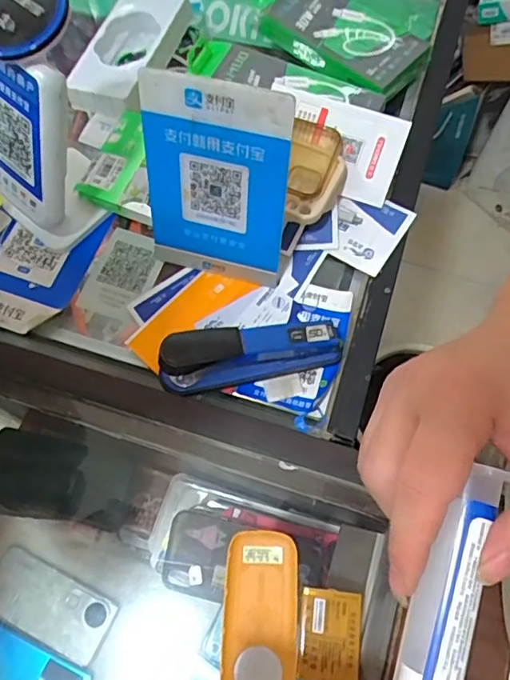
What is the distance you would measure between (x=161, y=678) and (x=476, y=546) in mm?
549

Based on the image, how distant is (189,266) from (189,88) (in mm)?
164

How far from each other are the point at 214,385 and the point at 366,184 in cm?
24.0

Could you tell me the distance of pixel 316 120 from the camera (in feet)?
1.710

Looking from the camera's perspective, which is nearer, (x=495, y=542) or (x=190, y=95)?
(x=495, y=542)

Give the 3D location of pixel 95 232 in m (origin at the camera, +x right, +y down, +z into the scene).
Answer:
(-0.157, -0.106, 0.536)

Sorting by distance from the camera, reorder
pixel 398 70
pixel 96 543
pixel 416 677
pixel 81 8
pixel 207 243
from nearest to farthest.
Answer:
pixel 416 677
pixel 207 243
pixel 398 70
pixel 96 543
pixel 81 8

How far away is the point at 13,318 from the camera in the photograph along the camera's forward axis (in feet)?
1.660

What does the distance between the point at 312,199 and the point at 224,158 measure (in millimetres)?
108

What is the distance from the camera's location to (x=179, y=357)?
422 mm

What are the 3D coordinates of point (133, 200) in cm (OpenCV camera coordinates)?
(-11.5, -13.1, 51.3)

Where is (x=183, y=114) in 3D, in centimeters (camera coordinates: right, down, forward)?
(-5.4, -16.9, 40.8)

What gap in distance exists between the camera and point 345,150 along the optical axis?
51.5cm

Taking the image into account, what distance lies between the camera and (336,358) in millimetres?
462

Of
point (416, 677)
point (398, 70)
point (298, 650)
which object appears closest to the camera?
point (416, 677)

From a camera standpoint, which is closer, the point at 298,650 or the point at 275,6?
the point at 298,650

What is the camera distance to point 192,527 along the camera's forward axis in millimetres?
537

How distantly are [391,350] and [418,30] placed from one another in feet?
2.043

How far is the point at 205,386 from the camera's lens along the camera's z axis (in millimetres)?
463

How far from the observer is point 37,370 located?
482 millimetres

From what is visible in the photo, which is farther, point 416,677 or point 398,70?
point 398,70

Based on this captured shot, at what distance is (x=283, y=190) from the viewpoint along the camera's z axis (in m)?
0.433

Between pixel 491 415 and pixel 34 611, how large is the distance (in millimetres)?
630
